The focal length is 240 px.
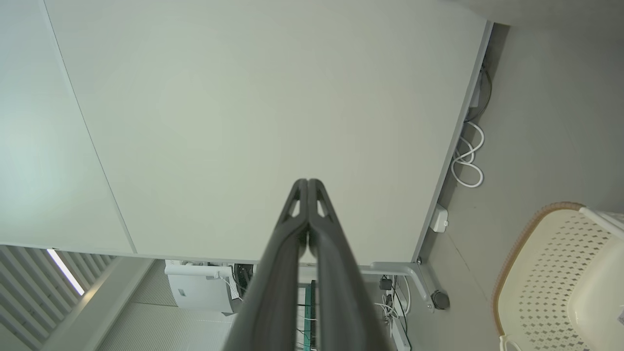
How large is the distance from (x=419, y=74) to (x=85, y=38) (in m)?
0.908

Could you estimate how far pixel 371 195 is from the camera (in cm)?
83.4

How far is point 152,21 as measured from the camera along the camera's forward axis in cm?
58.2

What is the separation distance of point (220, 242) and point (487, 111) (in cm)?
103.1

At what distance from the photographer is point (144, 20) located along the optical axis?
0.580m

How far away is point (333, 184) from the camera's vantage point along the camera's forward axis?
811mm

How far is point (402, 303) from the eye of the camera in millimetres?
1240

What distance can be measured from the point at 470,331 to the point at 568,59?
2.548ft

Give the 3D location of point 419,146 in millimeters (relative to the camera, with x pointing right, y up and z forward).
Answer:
(342, 88, 742)

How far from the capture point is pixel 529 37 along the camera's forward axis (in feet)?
1.758

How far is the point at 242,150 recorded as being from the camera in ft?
2.483

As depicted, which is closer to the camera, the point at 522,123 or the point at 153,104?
the point at 522,123

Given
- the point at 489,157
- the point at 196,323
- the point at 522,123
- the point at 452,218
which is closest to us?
the point at 522,123

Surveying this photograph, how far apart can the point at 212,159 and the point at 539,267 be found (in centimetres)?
84.6

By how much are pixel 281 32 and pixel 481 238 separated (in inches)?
31.97

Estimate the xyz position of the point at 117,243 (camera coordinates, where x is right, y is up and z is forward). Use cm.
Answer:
(-82.1, -29.5, 97.7)

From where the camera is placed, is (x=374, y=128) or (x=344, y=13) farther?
(x=374, y=128)

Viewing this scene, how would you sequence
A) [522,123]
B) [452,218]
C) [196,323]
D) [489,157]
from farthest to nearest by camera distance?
[196,323]
[452,218]
[489,157]
[522,123]

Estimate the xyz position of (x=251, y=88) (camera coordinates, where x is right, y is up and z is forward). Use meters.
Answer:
(-0.166, 0.239, 0.664)

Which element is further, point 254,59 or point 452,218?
point 452,218

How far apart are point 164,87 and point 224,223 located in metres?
0.503

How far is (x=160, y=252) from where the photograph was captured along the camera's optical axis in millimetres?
985

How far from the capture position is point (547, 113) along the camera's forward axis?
0.494 m
